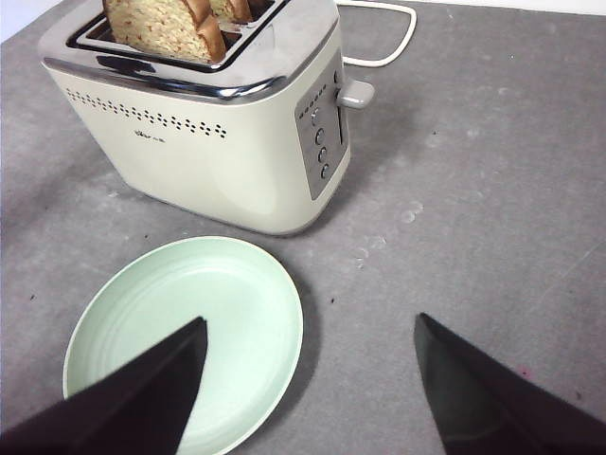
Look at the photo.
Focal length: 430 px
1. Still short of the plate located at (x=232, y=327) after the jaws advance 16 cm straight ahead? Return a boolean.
true
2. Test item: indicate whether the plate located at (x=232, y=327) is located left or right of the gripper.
left
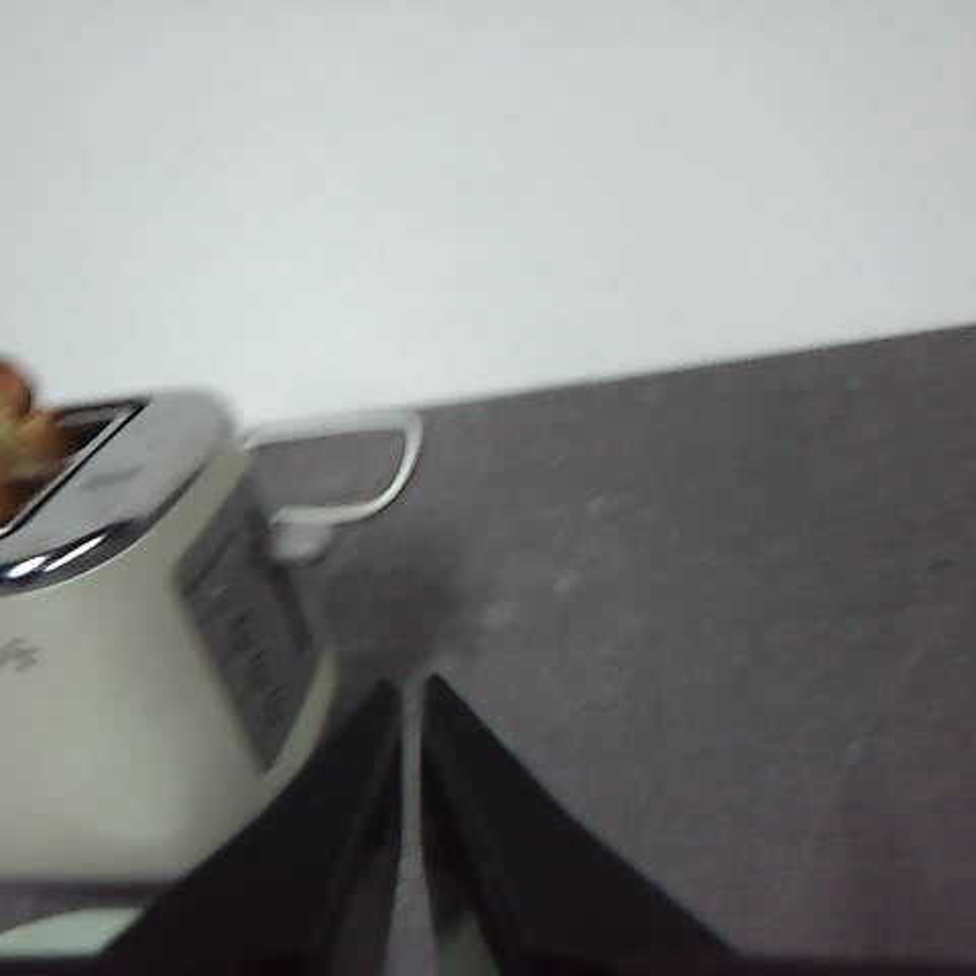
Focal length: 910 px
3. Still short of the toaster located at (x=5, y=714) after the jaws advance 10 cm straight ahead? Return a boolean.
true
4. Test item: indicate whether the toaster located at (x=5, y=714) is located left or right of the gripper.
left
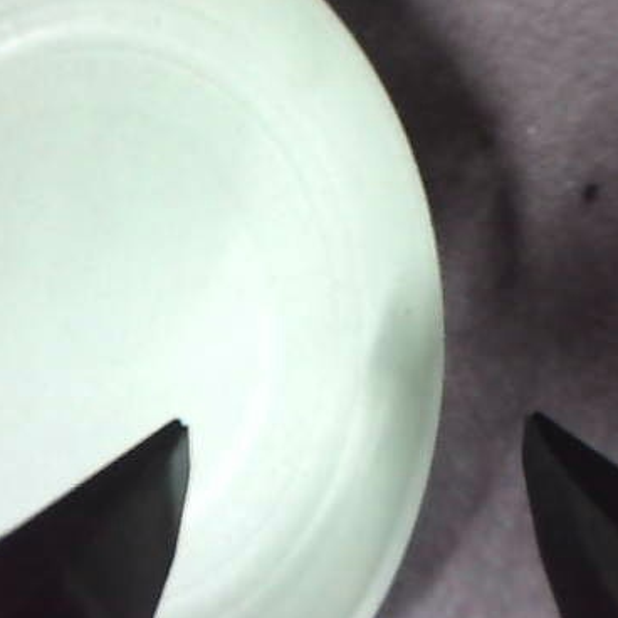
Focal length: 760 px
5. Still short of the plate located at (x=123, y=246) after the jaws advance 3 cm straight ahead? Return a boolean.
true
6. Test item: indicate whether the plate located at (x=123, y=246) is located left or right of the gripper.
left
